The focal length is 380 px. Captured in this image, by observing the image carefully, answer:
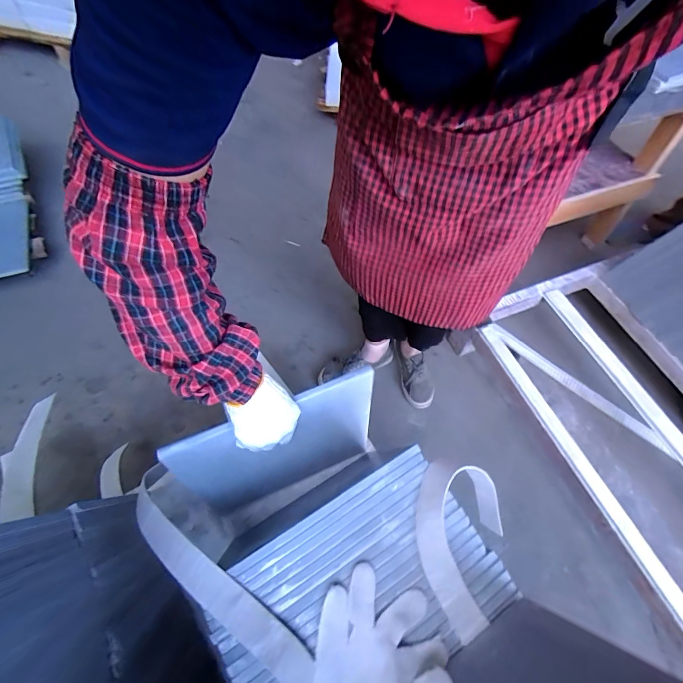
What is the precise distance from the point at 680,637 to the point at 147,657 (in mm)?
947

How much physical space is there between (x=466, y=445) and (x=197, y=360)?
0.858m

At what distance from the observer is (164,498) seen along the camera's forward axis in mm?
728

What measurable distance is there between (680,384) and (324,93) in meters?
1.619

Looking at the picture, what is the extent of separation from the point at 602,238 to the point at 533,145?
3.959 ft

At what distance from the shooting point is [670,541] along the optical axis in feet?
3.053

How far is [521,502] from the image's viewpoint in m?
0.948

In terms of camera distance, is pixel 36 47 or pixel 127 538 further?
pixel 36 47

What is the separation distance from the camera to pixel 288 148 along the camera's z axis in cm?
153.3

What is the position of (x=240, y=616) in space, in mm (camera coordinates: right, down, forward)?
(-106, 289, 397)

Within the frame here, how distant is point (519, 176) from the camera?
47.6 centimetres

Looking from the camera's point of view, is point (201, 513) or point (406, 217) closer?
point (406, 217)

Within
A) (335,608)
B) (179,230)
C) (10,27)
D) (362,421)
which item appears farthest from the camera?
(10,27)

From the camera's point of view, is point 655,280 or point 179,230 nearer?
point 179,230

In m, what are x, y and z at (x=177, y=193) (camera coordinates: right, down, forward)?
(-0.113, -0.102, 0.261)

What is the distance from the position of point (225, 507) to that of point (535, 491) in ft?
2.457

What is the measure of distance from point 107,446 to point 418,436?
31.88 inches

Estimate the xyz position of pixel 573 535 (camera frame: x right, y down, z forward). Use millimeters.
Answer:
(558, 465, 908)

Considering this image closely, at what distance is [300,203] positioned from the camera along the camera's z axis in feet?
5.138

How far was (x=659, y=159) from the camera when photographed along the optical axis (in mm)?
1109

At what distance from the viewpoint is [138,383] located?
1096 mm

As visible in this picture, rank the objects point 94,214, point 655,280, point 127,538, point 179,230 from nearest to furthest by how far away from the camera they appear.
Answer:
point 94,214, point 179,230, point 127,538, point 655,280

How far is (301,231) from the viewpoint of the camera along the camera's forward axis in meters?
1.545
